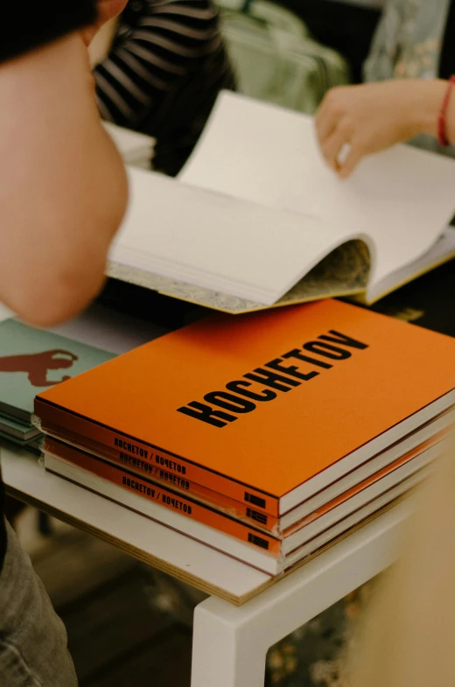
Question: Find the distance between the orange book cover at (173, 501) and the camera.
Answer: 106.3 cm

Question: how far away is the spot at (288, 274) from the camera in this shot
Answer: 124.4 cm

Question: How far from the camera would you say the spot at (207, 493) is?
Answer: 104.0 cm

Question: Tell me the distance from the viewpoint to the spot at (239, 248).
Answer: 128.6 cm

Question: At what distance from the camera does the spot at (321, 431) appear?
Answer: 107.5 cm

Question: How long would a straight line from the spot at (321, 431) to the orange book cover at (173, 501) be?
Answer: 13.3 cm

